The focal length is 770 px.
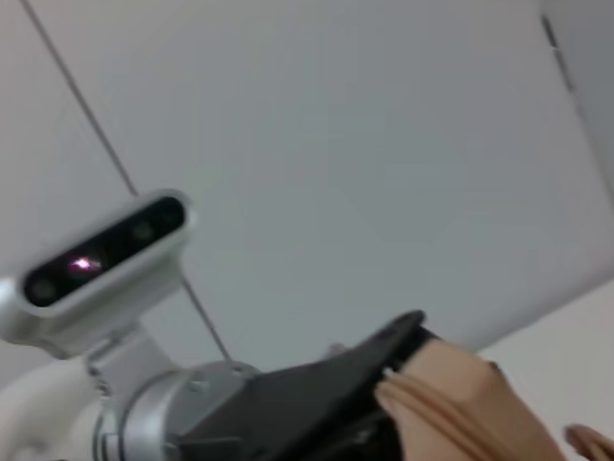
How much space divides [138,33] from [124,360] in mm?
393

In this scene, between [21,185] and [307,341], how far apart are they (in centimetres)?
29.5

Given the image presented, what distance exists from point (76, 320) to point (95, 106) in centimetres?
38.9

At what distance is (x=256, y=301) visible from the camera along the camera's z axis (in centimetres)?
72.3

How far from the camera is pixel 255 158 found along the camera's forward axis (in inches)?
27.10

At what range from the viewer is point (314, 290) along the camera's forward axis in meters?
0.731

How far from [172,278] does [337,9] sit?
41.0 centimetres

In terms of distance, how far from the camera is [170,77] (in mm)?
654

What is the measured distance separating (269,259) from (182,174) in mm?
112

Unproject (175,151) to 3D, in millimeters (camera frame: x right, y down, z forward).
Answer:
(-114, -68, 672)

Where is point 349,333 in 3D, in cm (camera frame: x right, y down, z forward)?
(4.1, 10.0, 75.0)

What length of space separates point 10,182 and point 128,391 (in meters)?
0.391

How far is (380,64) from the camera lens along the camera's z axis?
0.689 meters

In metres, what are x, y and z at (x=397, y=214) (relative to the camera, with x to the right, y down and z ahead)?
(0.085, -0.015, 0.729)

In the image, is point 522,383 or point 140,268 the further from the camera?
point 522,383

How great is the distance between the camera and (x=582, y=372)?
657 mm

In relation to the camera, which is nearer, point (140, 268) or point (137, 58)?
point (140, 268)

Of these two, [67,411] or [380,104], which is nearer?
[67,411]

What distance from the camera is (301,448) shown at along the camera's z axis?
9.00 inches

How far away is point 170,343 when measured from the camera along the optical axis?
2.358 ft

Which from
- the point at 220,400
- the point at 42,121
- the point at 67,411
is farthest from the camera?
the point at 42,121

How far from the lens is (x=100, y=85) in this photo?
64.4cm

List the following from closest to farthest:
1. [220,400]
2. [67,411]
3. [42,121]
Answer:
[220,400] → [67,411] → [42,121]
